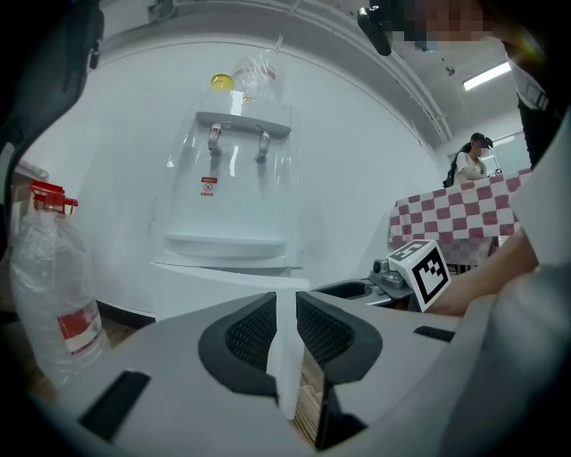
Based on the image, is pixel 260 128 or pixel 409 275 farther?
pixel 260 128

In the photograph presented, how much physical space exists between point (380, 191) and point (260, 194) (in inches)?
37.01

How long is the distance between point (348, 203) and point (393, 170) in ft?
2.382

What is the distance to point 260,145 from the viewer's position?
0.855 feet

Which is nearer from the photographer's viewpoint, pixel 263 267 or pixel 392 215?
pixel 263 267

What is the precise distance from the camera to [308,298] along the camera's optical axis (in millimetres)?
96

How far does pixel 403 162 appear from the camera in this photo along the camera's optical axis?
41.92 inches

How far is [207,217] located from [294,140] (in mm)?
281

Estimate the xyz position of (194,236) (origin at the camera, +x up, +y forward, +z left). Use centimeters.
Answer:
(-1.4, 20.6, 15.7)

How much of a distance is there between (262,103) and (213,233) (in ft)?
1.154

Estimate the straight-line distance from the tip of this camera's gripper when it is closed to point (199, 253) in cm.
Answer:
19.2

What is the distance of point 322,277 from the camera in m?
0.637

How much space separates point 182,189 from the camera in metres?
0.234

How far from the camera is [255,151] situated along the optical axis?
0.302 metres

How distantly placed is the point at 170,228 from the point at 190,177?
11.5 centimetres

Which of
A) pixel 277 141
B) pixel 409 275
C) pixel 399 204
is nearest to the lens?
pixel 409 275

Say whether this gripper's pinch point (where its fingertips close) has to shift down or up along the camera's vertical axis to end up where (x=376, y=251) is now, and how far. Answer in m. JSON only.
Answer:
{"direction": "down", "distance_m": 0.101}

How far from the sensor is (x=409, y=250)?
158 millimetres

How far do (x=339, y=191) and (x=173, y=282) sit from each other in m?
0.781

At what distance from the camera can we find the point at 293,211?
0.963ft

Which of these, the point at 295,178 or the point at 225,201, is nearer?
the point at 225,201

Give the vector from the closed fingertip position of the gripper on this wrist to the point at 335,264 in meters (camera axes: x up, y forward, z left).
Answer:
(-0.139, 0.559, -0.252)

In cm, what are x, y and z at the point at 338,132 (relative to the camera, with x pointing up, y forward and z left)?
(64.1, 75.9, -35.0)

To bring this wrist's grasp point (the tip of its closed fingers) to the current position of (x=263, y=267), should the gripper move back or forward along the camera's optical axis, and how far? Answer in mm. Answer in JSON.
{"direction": "forward", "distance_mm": 148}

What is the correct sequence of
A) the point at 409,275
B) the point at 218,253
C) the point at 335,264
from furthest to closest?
the point at 335,264
the point at 218,253
the point at 409,275

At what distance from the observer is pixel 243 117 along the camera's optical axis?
26.2 cm

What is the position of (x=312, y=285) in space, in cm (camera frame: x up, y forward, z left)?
(-27.7, 61.6, -12.7)
